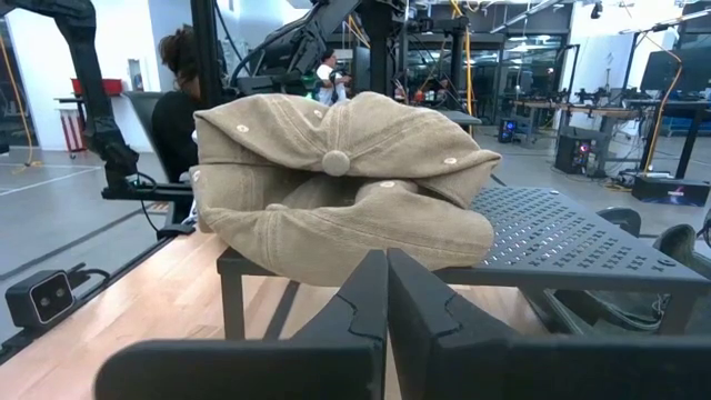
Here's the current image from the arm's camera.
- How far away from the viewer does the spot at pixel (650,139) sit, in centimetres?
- Roughly 349.2 cm
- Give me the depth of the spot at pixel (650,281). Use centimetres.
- Roughly 22.5 cm
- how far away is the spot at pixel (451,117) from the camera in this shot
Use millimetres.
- Roughly 1197 mm
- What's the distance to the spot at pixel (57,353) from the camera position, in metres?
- Roughly 0.350 m
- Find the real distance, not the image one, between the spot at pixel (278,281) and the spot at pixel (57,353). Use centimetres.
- Roughly 23.2 cm
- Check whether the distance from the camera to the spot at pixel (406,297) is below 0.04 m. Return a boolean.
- False
